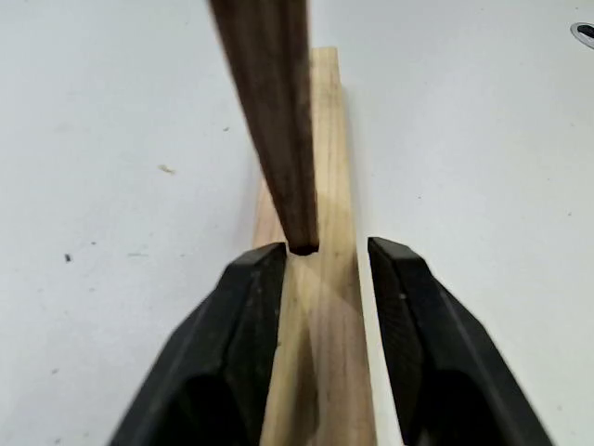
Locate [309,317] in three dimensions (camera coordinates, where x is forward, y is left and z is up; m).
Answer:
(0.090, 0.001, -0.026)

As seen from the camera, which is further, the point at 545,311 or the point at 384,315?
the point at 545,311

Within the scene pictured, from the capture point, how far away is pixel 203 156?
0.151 m

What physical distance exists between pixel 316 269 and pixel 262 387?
4.0cm

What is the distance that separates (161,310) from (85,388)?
3.4cm

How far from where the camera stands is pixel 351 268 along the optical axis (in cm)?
10.0

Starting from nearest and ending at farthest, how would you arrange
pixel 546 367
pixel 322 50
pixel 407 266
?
pixel 407 266 → pixel 546 367 → pixel 322 50

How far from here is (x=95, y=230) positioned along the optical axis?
0.416 feet

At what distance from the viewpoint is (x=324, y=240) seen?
0.105m

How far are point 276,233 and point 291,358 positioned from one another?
4.9 centimetres

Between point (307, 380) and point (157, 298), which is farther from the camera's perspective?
point (157, 298)

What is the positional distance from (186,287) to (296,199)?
72 mm

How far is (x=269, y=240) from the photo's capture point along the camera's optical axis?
4.45 inches

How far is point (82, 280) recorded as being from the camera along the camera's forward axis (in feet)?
0.382

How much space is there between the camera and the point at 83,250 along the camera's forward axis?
12.2cm

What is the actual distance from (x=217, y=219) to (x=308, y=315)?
0.231ft

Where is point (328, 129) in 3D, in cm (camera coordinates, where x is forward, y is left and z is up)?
(13.7, -0.7, 5.2)

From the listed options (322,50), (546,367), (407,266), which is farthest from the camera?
(322,50)

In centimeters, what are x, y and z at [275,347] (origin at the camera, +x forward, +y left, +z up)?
(8.5, 1.2, -3.3)

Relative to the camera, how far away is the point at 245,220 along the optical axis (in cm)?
13.5

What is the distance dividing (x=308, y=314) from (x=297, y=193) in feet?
0.135

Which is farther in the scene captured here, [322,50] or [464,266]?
[322,50]

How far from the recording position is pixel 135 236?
0.127 meters
